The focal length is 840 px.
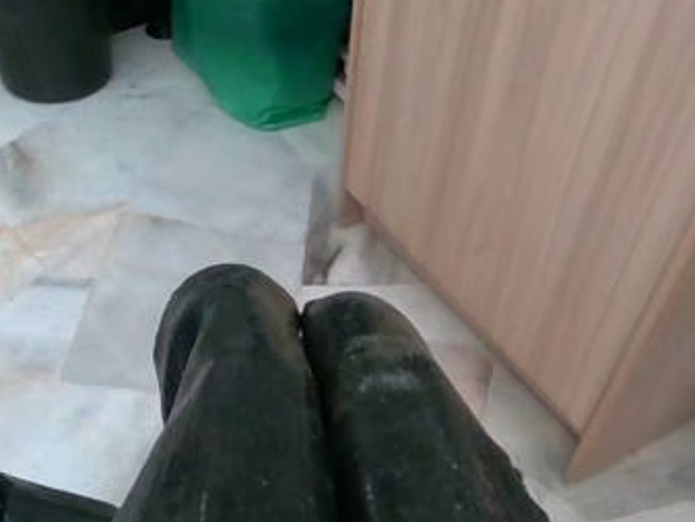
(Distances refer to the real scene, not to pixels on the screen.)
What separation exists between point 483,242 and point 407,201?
167 millimetres

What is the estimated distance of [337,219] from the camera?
145.8cm

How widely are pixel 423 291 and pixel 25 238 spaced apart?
66.8 cm

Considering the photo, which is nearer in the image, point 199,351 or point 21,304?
point 199,351

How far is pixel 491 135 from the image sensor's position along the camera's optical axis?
1027 millimetres

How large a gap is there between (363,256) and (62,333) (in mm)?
499

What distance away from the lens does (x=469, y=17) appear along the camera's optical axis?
1.00 m

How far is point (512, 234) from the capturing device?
1055 millimetres

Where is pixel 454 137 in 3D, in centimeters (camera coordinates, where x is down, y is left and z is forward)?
(-15.7, -13.3, 109.1)

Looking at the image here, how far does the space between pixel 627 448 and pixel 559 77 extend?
0.51m

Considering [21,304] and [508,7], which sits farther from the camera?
[21,304]

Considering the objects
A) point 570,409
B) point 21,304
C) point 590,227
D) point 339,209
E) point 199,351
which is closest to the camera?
point 199,351

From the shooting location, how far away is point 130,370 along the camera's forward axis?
118.2 cm

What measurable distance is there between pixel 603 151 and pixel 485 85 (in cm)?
18.4

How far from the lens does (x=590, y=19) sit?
0.85 m

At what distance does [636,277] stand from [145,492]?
0.90m

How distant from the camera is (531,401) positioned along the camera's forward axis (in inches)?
47.63

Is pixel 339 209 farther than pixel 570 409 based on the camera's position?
Yes

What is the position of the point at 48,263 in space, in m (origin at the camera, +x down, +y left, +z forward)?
(0.002, 0.491, 1.333)

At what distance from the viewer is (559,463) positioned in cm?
113.9

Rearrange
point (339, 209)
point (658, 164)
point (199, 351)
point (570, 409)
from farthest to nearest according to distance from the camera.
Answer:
point (339, 209), point (570, 409), point (658, 164), point (199, 351)

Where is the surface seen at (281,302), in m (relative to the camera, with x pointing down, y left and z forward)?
(0.004, 0.007, 0.087)

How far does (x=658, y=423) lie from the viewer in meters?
1.13
